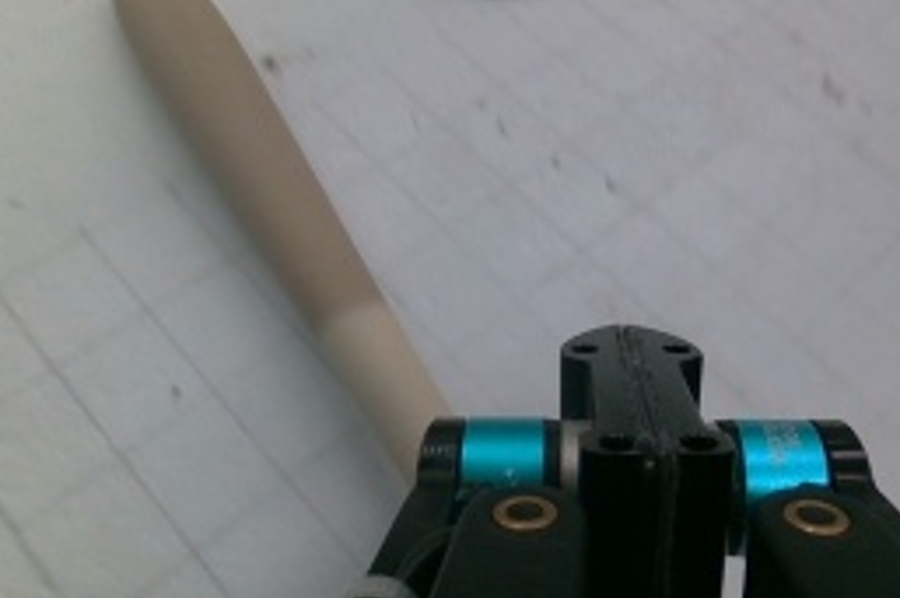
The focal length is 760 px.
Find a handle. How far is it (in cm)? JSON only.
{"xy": [187, 47], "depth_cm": 17.6}
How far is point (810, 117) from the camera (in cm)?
20.1
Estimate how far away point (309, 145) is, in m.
0.177
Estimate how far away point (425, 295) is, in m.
0.163
